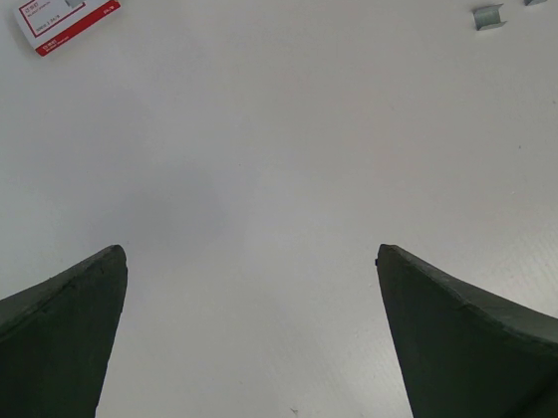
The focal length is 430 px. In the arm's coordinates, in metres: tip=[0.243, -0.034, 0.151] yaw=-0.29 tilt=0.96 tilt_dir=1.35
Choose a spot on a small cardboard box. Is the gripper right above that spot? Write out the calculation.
Small cardboard box: pixel (73, 2)
Spot straight below the gripper: (275, 246)
Gap right in the image ≈ -0.141 m
Gap up in the image ≈ 0.171 m
Image right, in the arm's axes = (cos(yaw), sin(yaw)) = (cos(-0.29), sin(-0.29)) = (0.958, -0.286)
Image up, in the arm's axes = (-sin(yaw), cos(yaw)) = (0.286, 0.958)
Move = gap right × image right + gap up × image up = -0.141 × (0.958, -0.286) + 0.171 × (0.286, 0.958) = (-0.086, 0.204) m
Target = tip + move = (0.243, -0.034) + (-0.086, 0.204) = (0.157, 0.170) m
Length of the move = √((-0.086)² + 0.204²) = 0.221 m
Lined up (within 0.02 m)? 0.221 ≥ 0.02, so no
